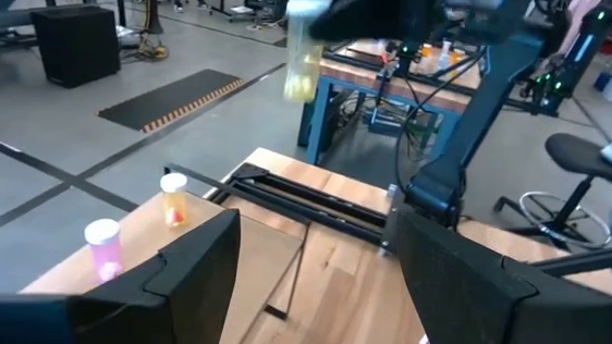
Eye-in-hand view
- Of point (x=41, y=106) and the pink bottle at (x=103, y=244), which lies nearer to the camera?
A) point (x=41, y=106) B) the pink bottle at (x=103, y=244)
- B) the pink bottle at (x=103, y=244)
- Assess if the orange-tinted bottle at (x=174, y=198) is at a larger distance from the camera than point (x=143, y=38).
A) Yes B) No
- B) No
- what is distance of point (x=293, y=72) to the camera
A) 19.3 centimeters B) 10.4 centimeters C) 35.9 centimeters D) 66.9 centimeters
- A) 19.3 centimeters
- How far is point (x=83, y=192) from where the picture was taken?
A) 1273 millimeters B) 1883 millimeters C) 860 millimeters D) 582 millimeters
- B) 1883 millimeters
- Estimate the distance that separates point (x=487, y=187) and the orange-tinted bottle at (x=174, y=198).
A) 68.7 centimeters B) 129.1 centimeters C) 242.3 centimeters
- C) 242.3 centimeters
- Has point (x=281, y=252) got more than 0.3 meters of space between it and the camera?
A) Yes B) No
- A) Yes
